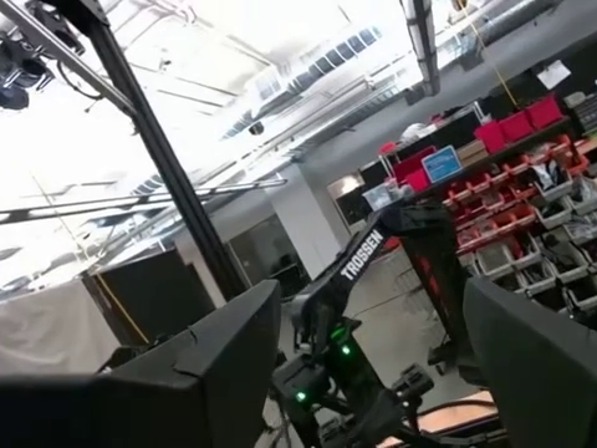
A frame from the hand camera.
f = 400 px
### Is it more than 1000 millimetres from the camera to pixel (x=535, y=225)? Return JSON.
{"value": true}

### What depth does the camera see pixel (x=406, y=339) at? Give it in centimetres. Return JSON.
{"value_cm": 352.6}

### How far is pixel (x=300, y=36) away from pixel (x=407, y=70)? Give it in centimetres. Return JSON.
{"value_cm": 164.5}

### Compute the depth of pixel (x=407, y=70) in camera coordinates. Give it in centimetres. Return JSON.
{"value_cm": 503.1}

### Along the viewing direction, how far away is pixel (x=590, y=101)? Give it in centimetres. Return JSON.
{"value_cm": 451.6}

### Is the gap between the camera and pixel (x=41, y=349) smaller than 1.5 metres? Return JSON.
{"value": false}

